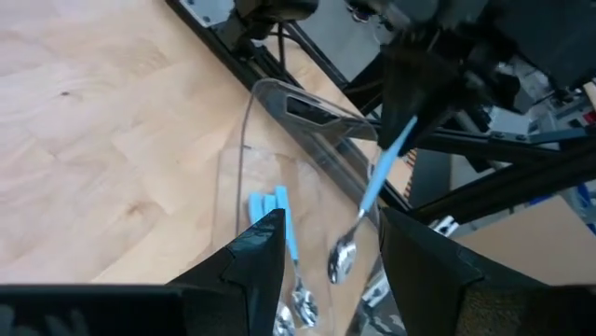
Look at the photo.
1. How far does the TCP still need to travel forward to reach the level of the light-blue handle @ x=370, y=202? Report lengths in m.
around 0.139 metres
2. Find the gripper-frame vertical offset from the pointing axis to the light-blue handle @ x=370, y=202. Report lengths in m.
down 0.059 metres
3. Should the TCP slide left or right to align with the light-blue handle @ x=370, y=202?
right
